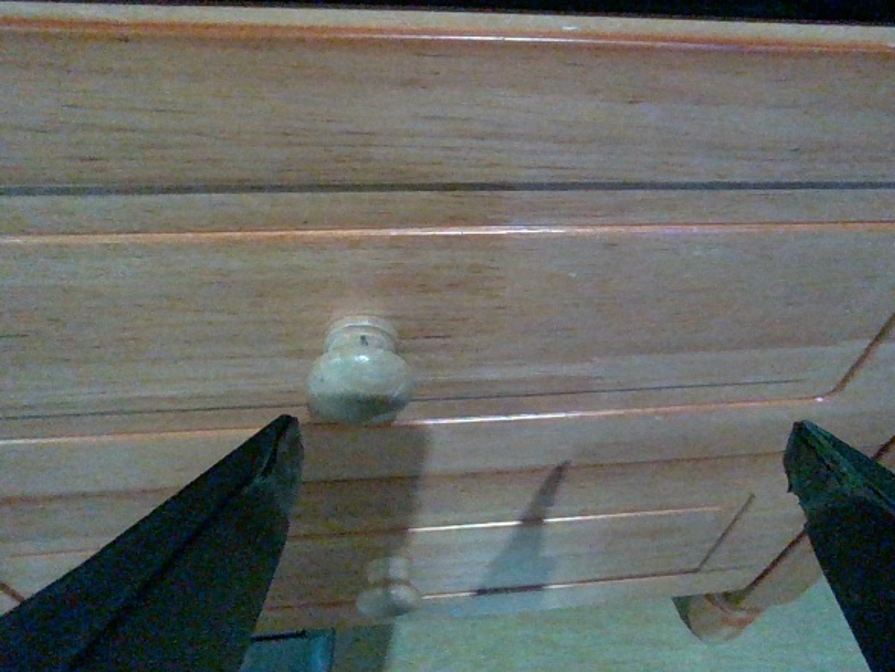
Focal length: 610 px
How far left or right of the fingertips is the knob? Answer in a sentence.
The lateral move that lines the hand up with the knob is 36 mm to the left.
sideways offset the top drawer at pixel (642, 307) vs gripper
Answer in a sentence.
For the fingers to line up with the top drawer, the hand should shift 28 mm to the right.
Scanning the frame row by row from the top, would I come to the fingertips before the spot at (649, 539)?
Yes.
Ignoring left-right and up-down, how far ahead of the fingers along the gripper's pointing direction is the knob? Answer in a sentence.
The knob lies ahead of the gripper tips, along the gripper axis, by 30 mm.
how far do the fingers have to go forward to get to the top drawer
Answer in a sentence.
The remaining forward travel before the fingers are even with the top drawer is 50 mm.
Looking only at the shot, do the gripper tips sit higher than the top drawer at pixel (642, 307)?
No.
